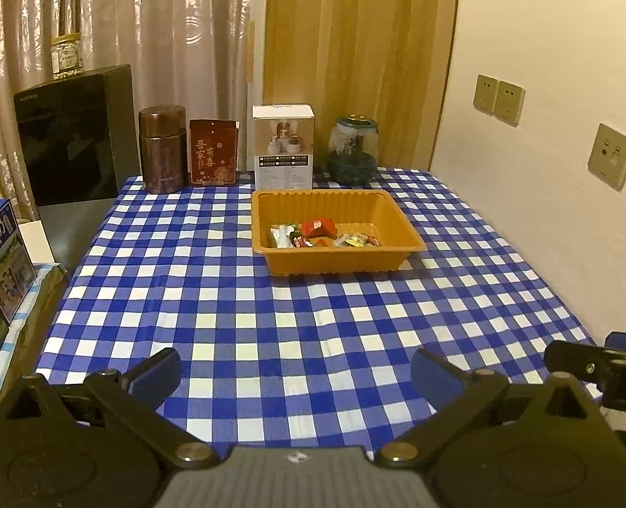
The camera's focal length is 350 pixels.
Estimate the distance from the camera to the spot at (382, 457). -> Around 58 mm.
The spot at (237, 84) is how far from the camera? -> I'd say 1497 mm.
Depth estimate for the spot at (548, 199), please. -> Approximately 582 mm.
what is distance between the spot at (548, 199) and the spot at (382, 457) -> 711 mm
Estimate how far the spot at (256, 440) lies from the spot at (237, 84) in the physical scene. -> approx 1565 mm
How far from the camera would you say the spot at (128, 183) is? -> Roughly 786 mm from the viewpoint.
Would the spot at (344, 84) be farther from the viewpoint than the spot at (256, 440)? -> Yes.
